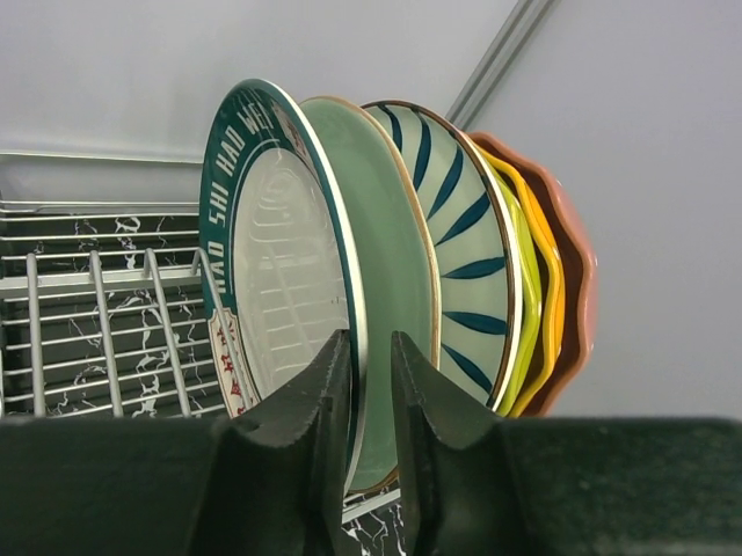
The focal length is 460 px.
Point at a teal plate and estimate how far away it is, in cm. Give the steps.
Pixel: (470, 225)
Endpoints: (421, 107), (504, 393)
Apparent size = √((504 − 421)² + (393 − 107)²) = 298 px
Actual size ≈ 13.5 cm
Depth = focal length × actual size ÷ apparent size = 460 × 13.5 ÷ 298 = 20.8 cm
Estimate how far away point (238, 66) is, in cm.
45.5
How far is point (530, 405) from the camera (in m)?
0.254
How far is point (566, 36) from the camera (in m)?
0.502
